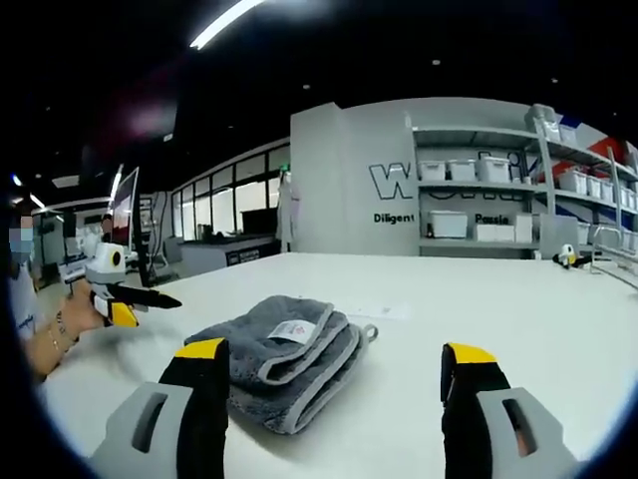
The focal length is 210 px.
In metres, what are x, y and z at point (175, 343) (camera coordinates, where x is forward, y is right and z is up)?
(0.249, -0.250, -0.153)

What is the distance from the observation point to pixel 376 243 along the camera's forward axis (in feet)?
8.73

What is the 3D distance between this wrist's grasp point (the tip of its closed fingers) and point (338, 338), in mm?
91

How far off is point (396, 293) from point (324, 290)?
178 millimetres

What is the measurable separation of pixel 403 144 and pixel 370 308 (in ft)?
8.36

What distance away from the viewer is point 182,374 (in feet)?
0.21

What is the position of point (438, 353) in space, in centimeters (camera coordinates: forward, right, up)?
(23.0, 14.2, -13.8)

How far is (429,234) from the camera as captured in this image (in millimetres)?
2074

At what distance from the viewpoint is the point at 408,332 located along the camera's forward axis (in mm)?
296

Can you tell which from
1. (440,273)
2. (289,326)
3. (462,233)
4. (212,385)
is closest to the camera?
(212,385)

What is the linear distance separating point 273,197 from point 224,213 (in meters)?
1.56

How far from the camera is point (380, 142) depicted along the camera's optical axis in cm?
244.2

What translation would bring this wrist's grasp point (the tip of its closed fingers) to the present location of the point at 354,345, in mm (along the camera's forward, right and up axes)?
(78, 13, -46)

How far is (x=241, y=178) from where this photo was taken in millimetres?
4161

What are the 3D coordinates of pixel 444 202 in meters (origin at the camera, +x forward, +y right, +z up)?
(2.221, 1.346, 0.560)

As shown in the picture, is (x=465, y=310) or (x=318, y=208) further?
(x=318, y=208)

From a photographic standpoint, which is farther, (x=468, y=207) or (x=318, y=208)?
(x=318, y=208)

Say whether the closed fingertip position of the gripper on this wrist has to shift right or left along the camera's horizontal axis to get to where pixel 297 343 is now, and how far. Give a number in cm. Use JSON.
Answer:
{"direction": "left", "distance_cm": 4.5}

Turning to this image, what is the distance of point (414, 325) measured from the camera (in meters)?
0.32

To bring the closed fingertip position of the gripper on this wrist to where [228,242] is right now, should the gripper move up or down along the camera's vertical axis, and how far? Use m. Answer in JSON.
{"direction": "up", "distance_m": 0.125}

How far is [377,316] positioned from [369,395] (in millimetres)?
193

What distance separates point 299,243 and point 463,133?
2.50m

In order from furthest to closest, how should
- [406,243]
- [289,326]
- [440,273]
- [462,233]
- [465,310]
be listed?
[406,243], [462,233], [440,273], [465,310], [289,326]

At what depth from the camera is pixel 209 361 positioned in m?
0.08

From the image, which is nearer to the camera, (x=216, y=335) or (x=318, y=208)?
(x=216, y=335)

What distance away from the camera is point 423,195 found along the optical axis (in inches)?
91.08

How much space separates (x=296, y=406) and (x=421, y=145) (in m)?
2.70
